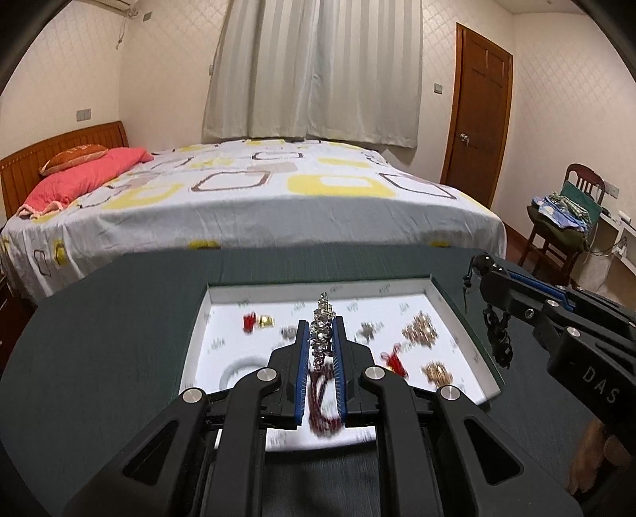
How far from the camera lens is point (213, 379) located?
221 millimetres

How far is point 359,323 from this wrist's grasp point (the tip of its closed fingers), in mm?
189

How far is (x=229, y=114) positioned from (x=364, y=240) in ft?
5.26

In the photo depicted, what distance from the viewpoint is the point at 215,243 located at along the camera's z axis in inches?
19.62

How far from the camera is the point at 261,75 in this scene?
130.2 cm

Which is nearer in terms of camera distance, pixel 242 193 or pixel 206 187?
pixel 242 193

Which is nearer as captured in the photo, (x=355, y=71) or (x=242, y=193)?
(x=242, y=193)

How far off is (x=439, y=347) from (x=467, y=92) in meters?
2.39

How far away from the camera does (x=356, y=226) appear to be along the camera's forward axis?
531 millimetres

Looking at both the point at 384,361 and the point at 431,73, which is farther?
the point at 431,73

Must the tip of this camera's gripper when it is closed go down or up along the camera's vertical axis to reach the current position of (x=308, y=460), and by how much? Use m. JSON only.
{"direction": "down", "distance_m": 0.132}

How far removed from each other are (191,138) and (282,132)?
0.75 meters

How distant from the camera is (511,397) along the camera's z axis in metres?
0.20

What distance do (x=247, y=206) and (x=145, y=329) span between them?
0.33m

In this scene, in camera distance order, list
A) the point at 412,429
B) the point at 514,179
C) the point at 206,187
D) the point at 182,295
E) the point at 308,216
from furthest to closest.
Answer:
the point at 514,179 > the point at 206,187 > the point at 308,216 > the point at 182,295 > the point at 412,429

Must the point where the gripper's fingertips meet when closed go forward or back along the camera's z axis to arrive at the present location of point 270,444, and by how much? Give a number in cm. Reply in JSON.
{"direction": "forward", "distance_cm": 4.2}

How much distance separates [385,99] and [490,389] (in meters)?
1.96

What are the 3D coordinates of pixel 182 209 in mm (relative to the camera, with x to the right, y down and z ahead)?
(-315, -129, 478)

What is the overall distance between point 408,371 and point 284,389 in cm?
21.8

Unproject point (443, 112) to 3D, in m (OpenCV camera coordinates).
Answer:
(1.077, -1.358, 1.637)

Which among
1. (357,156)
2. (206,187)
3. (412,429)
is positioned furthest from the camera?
(357,156)

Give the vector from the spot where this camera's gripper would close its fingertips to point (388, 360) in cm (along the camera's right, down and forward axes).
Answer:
(7.7, 7.2, 12.7)

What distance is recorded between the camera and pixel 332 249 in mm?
504

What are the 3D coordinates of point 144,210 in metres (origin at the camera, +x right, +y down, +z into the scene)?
(-0.425, -0.133, 0.463)

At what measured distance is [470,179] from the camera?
1.99 metres

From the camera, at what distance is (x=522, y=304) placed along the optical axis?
0.298 ft

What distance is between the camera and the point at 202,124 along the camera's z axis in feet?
4.95
